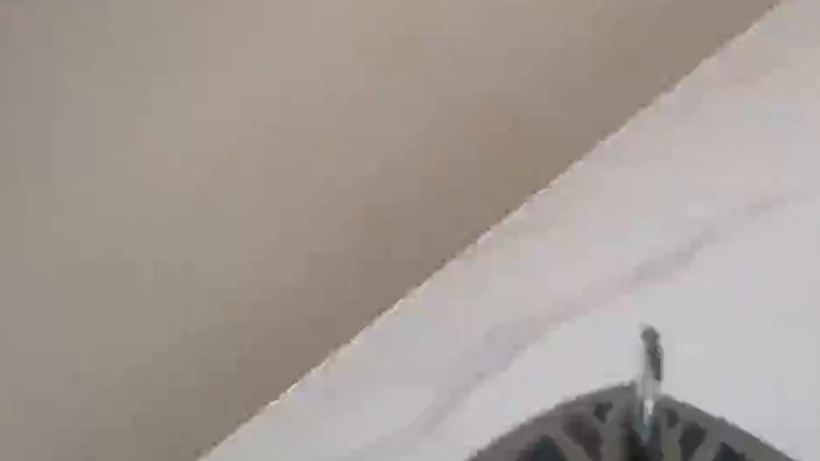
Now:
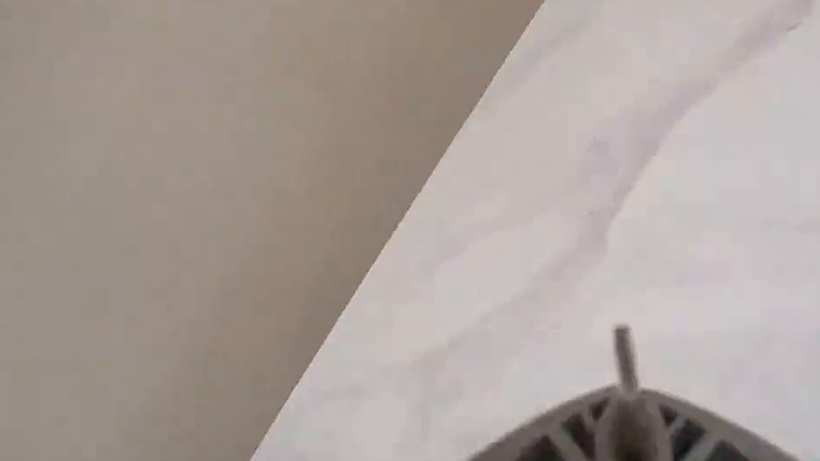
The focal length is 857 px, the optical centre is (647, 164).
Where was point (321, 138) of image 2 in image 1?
[307, 248]
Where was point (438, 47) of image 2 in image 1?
[444, 200]
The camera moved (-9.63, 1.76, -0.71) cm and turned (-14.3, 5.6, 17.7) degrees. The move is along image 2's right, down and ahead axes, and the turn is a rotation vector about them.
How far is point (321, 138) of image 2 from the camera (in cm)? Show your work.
Match in image 1: (307, 248)
Lens distortion: small
With the camera's turn undone = (307, 248) rotated by (14.3, -5.6, -17.7) degrees = (221, 152)
Shift in x = 221 - 321 = -100 px
Pixels from centre = 221 - 647 = -426 px
Depth = (focal length * move right - pixels from centre * move ahead) / shift = (857 * (-9.63) - (-426) * (-0.71)) / (-100) = (-8252.91 - 302.46) / (-100) = -8555.37 / (-100) = 85.6 cm
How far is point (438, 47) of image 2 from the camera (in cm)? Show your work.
Match in image 1: (444, 200)
Lens distortion: small
With the camera's turn undone = (444, 200) rotated by (14.3, -5.6, -17.7) degrees = (339, 61)
Shift in x = 339 - 438 = -99 px
Pixels from centre = 339 - 647 = -308 px
Depth = (focal length * move right - pixels from centre * move ahead) / shift = (857 * (-9.63) - (-308) * (-0.71)) / (-99) = (-8252.91 - 218.68) / (-99) = -8471.59 / (-99) = 85.6 cm
